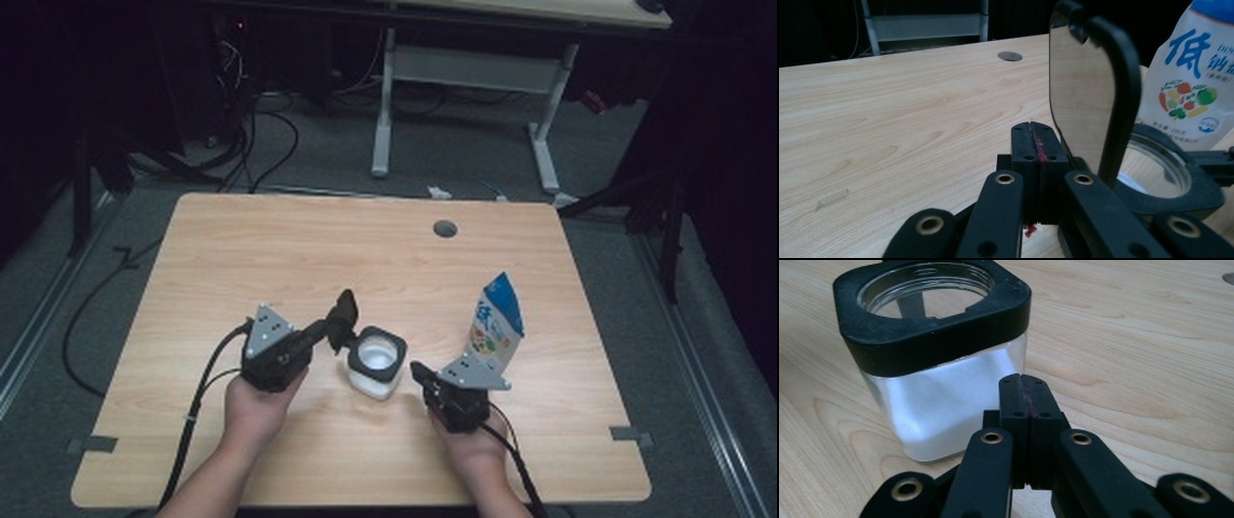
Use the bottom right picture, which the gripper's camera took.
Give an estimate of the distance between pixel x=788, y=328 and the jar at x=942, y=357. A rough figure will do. 0.24 metres
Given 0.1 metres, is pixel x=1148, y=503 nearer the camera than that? yep
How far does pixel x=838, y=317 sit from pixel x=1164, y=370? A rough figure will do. 0.20 metres
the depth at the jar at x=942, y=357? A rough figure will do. 0.09 metres
